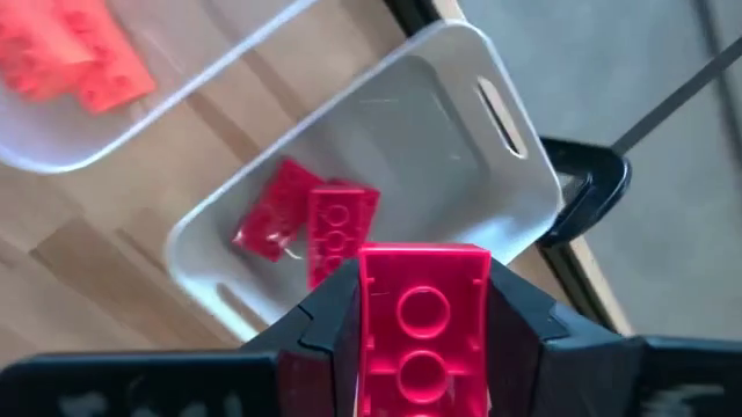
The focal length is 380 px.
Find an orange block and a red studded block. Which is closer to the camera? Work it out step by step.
Orange block: at (48, 59), depth ~ 16.9 cm
Red studded block: at (336, 202), depth ~ 22.3 cm
Depths: 16.9 < 22.3
Answer: orange block
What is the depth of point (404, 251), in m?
0.09
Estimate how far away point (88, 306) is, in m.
0.24
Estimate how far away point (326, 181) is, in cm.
26.5
